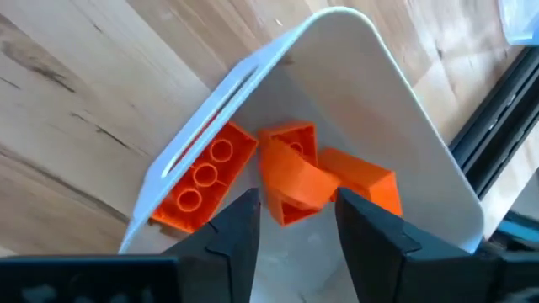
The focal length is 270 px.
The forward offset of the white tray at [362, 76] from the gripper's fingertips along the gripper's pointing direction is 1.9 in.
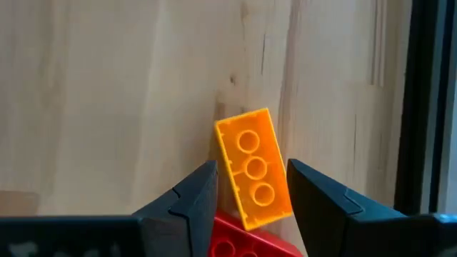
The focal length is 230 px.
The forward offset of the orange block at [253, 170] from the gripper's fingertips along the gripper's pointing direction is 0.7 in.
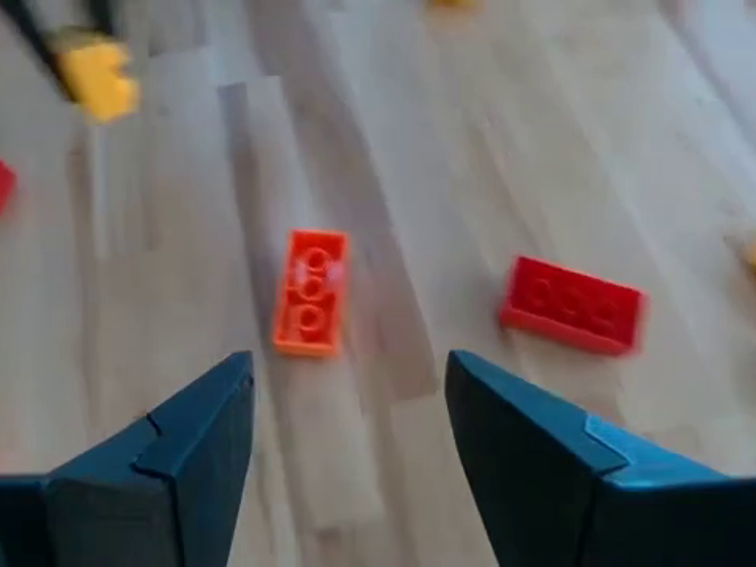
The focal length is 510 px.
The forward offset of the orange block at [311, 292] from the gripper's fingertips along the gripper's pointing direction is 6.2 in.
